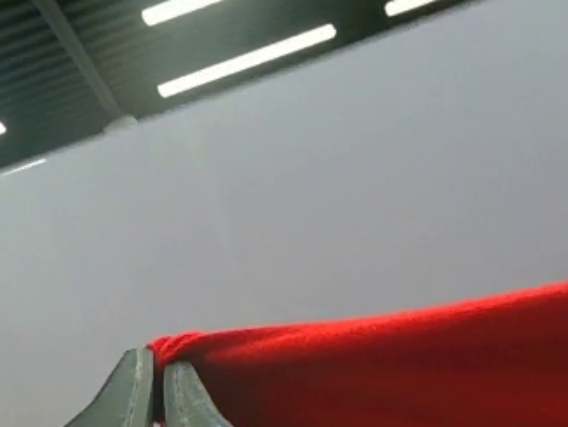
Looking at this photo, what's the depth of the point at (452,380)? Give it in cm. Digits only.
15.1

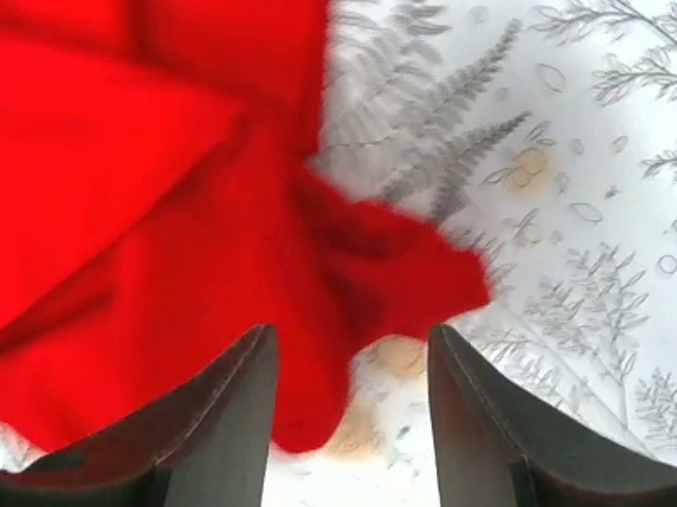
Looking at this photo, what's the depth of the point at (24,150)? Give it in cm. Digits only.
20.4

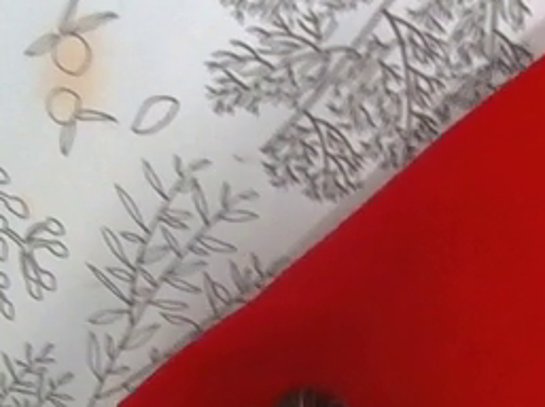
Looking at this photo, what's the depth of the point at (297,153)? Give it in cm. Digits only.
14.1

